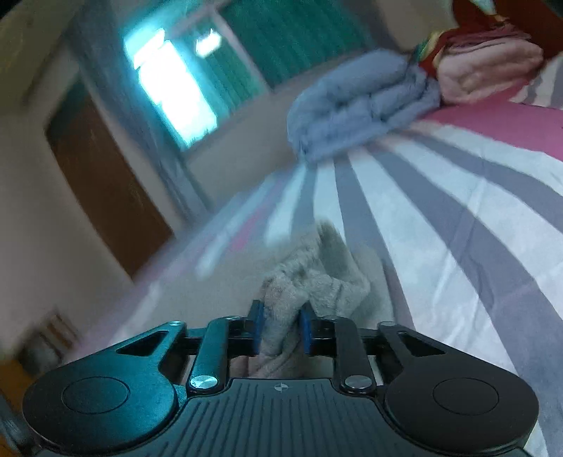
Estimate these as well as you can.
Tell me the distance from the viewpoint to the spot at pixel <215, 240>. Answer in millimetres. 739 mm
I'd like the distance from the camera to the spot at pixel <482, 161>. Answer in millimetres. 286 mm
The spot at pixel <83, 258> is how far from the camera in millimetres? 1993 mm
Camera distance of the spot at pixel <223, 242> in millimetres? 677 mm
